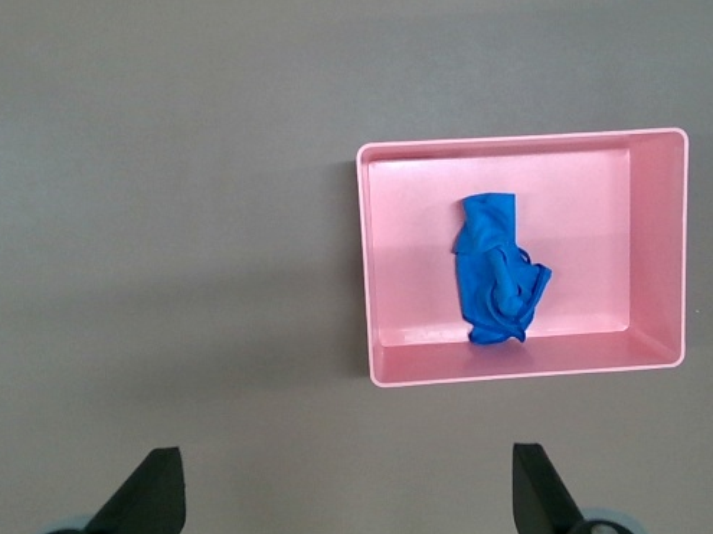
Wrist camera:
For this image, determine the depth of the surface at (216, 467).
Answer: 0.68 m
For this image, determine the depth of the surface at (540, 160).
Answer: 0.61 m
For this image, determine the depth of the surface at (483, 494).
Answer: 0.67 m
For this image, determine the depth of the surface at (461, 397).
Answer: 0.65 m
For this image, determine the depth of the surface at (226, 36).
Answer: 0.59 m
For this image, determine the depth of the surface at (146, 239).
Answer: 0.63 m
